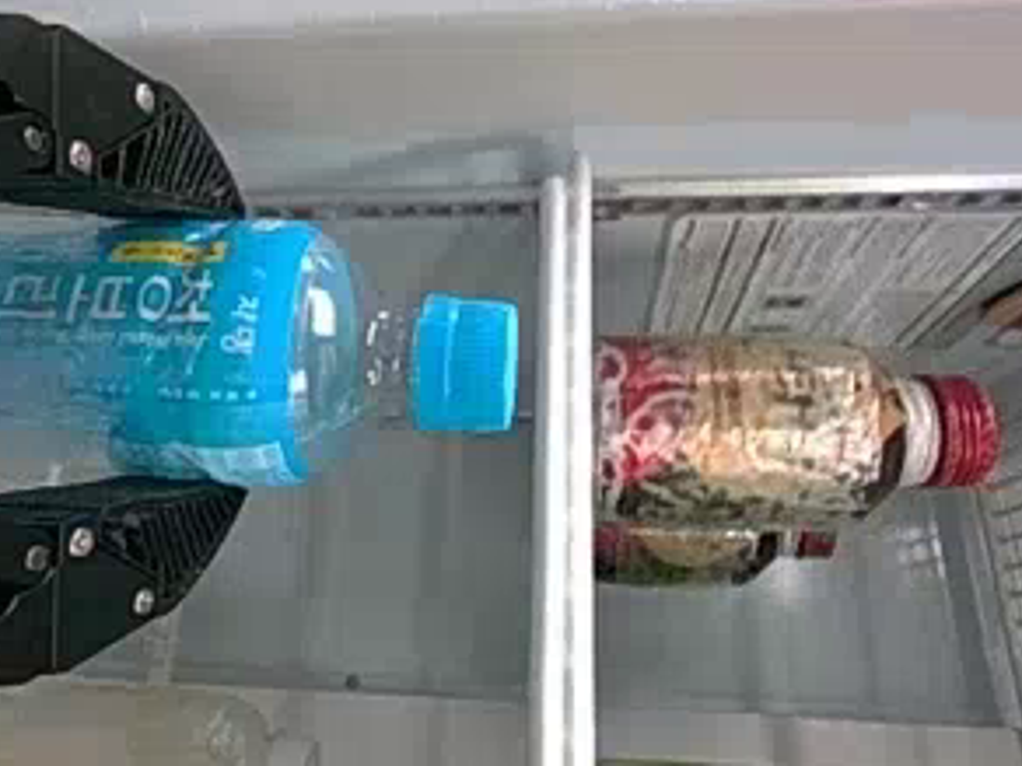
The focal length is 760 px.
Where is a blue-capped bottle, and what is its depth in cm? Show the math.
Position in the image: (190, 348)
Endpoints: (180, 475), (188, 220)
Size in pixels = sqrt((188 - 180)^2 + (475 - 220)^2) = 255 px
Real size: about 5.6 cm
Distance = focal length * real size / size in pixels = 760 * 5.6 / 255 = 16.7 cm
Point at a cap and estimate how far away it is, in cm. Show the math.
Position in the image: (463, 389)
Endpoints: (463, 302), (463, 428)
Size in pixels = 428 - 302 = 126 px
Real size: about 2.9 cm
Distance = focal length * real size / size in pixels = 760 * 2.9 / 126 = 17.5 cm
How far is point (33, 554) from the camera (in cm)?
11.9
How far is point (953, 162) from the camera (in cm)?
25.9
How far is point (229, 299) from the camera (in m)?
0.16
